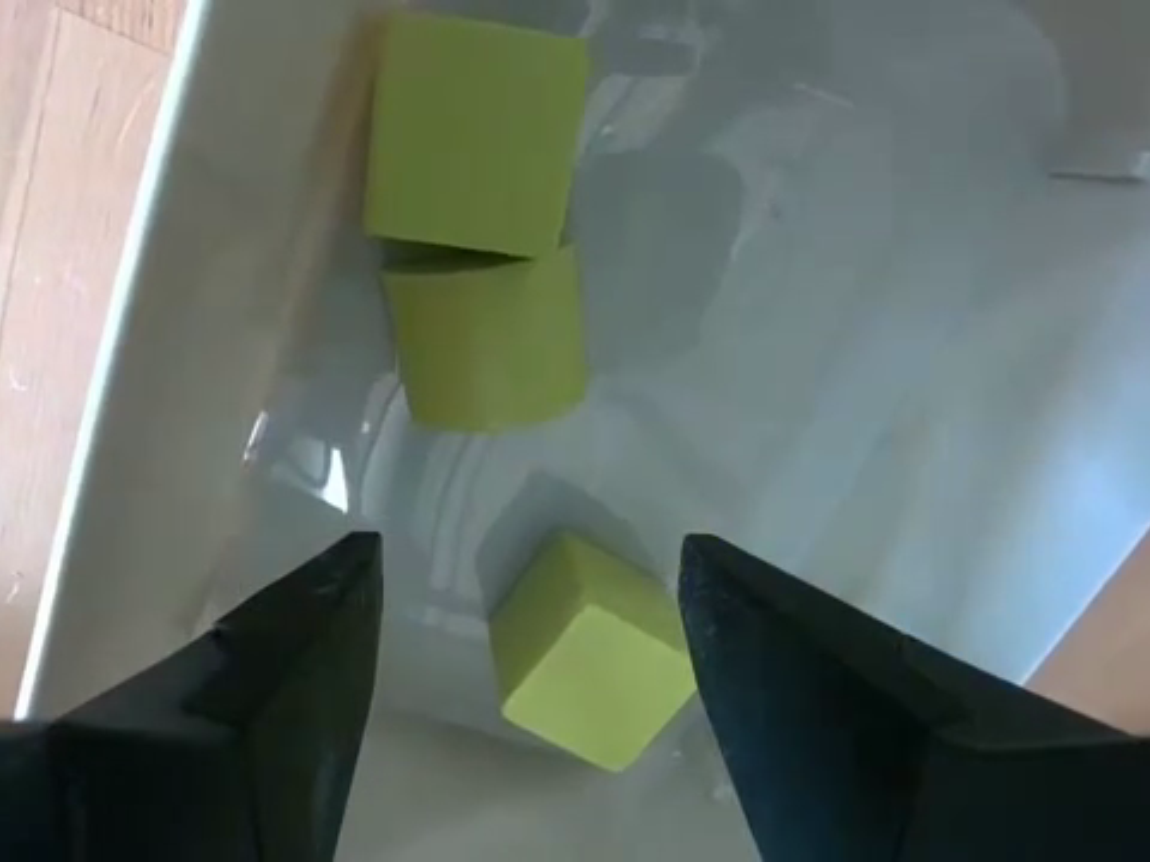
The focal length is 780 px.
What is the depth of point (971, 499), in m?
0.17
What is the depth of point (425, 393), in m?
0.14
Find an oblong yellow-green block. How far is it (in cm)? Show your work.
Location: (487, 312)
Edge pixels: (397, 357), (580, 329)
Apparent size = √((580 - 397)² + (357 - 329)²) = 185 px
Real size ≈ 3.2 cm
Depth = focal length × real size / apparent size = 780 × 3.2 / 185 = 13.5 cm
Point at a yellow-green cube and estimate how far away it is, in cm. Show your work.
Location: (482, 82)
Edge pixels: (373, 121), (577, 149)
Apparent size = √((577 - 373)² + (149 - 121)²) = 206 px
Real size ≈ 2.9 cm
Depth = focal length × real size / apparent size = 780 × 2.9 / 206 = 11.0 cm
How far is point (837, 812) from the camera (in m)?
0.07
